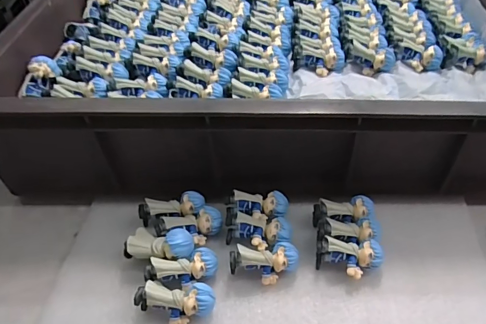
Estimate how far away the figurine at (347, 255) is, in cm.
36.2
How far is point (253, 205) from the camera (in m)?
0.39
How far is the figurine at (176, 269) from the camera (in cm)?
34.9
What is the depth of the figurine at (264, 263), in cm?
35.6
